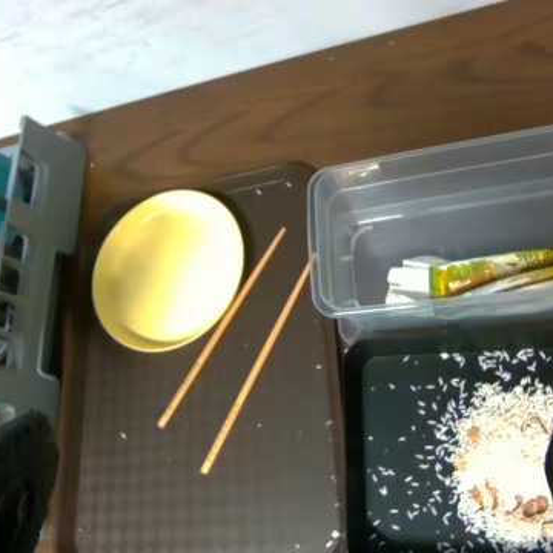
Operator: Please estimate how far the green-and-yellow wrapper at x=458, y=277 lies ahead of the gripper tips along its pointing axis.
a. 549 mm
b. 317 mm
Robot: b
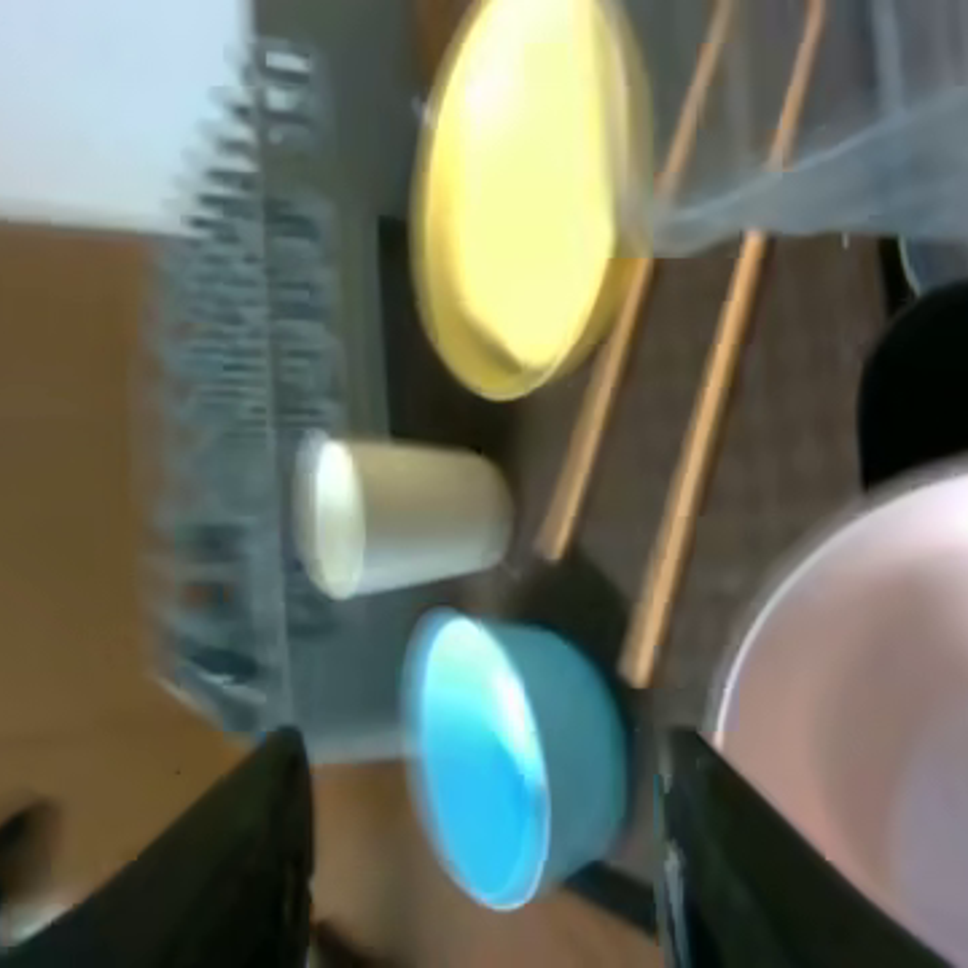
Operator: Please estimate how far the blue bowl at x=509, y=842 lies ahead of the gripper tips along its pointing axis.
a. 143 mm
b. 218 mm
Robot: b
